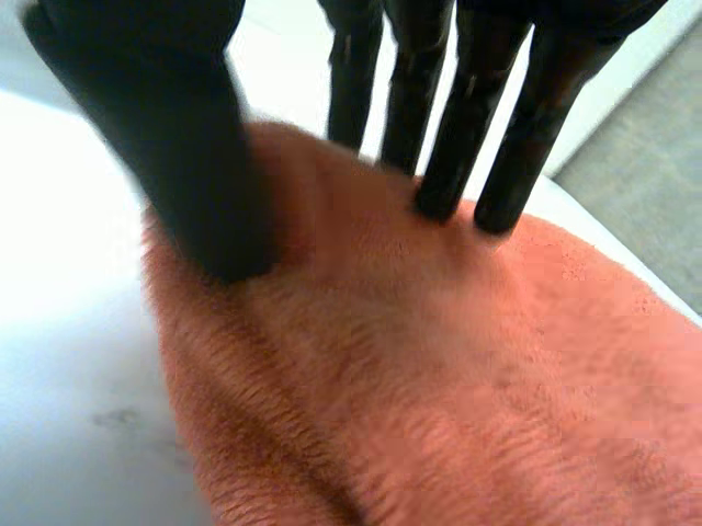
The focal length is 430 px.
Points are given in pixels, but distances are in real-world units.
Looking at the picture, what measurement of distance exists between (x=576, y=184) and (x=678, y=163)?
0.16 metres

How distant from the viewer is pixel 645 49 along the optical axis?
67.6 centimetres

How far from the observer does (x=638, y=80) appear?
2.322 ft

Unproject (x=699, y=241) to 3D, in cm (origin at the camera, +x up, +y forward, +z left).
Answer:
(2.5, 59.4, -48.9)

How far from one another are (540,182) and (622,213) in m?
0.14

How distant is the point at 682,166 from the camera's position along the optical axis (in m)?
0.63

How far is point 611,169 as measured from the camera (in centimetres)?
72.6

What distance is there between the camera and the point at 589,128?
75.0 cm

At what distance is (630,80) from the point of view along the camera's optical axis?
0.70m

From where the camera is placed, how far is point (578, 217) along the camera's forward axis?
685mm

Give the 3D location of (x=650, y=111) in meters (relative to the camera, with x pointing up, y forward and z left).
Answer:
(0.240, 0.691, -0.491)

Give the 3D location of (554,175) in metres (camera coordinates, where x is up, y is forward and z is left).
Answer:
(0.156, 0.803, -0.387)

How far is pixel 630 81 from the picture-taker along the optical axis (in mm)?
706

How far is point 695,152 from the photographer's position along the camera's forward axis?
24.54 inches
